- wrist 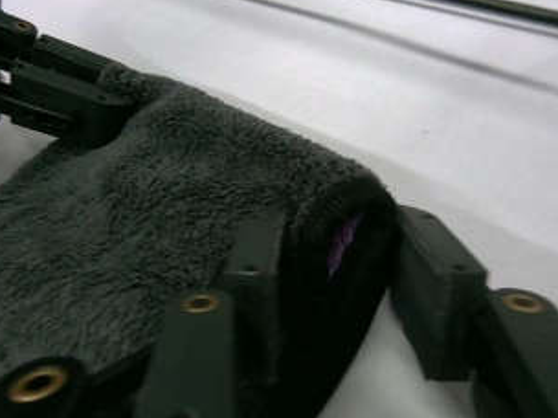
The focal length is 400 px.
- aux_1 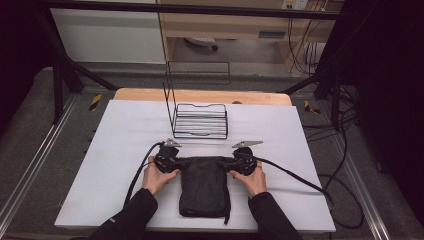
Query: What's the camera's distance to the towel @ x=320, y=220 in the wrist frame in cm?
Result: roughly 8.4 cm
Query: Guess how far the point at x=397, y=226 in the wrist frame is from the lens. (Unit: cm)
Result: roughly 8.8 cm
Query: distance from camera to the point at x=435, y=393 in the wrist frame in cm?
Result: roughly 9.2 cm
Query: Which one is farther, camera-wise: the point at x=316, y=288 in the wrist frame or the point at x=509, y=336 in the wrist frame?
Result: the point at x=316, y=288 in the wrist frame
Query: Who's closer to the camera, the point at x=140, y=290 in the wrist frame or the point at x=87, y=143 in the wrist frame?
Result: the point at x=140, y=290 in the wrist frame
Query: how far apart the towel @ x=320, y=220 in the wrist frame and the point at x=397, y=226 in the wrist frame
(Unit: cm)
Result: roughly 1.8 cm
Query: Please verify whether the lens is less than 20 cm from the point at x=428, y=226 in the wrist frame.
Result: yes
